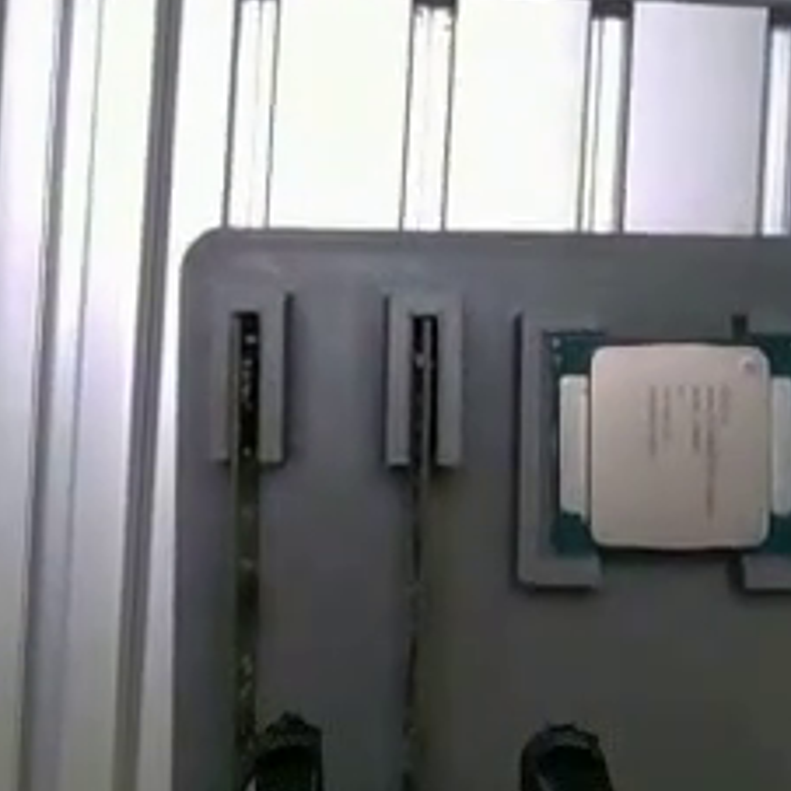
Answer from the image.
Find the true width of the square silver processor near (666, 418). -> approximately 0.043 metres
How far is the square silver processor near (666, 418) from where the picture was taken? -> approximately 0.283 metres
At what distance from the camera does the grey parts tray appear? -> approximately 0.295 metres
